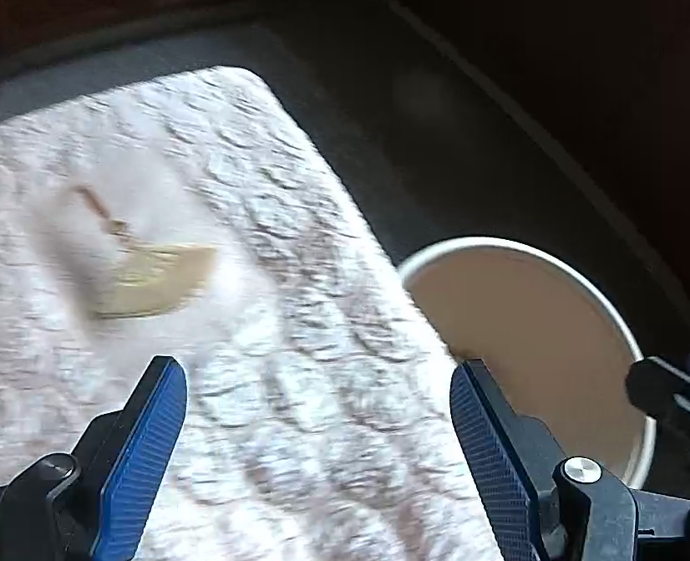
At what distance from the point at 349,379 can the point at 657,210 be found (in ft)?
3.655

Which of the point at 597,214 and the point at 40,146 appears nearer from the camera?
the point at 40,146

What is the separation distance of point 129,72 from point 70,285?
1124 mm

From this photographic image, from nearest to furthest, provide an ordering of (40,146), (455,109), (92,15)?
(40,146), (92,15), (455,109)

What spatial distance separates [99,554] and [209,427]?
0.164m

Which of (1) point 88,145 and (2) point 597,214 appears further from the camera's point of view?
(2) point 597,214

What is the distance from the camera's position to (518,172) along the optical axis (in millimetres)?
1226

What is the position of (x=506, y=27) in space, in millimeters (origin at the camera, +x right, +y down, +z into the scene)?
(440, -665, 1207)

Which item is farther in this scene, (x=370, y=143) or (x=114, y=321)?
(x=370, y=143)

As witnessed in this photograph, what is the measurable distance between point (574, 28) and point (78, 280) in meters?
1.206

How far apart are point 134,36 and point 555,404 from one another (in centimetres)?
131.1

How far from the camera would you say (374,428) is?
8.98 inches

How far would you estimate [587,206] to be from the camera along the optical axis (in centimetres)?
121.1

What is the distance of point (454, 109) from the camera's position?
131.8 centimetres

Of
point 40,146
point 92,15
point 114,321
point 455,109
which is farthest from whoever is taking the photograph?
point 455,109

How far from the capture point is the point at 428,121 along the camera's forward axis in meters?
1.265

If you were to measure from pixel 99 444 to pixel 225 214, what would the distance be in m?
0.220

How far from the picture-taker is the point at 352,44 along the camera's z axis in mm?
1405

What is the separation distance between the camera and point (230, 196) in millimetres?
297

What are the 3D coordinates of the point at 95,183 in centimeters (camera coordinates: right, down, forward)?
(-15.1, -5.8, 28.4)

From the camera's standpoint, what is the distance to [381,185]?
111.7cm

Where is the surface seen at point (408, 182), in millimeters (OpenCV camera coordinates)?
(142, -218, 1135)

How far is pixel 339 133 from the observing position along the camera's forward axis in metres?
1.180
